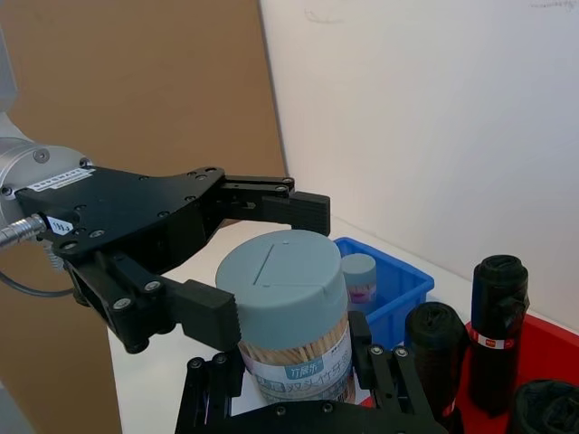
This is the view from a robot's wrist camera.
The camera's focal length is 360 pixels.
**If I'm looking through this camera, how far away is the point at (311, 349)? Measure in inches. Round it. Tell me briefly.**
Maybe 5 inches.

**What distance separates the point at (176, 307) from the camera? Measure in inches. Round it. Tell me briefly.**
Roughly 4 inches.

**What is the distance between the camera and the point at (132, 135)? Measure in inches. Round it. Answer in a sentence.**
That's 28 inches.

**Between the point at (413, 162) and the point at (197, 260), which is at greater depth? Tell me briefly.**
Looks like the point at (197, 260).

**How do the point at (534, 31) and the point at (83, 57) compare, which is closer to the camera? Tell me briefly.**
Looks like the point at (534, 31).

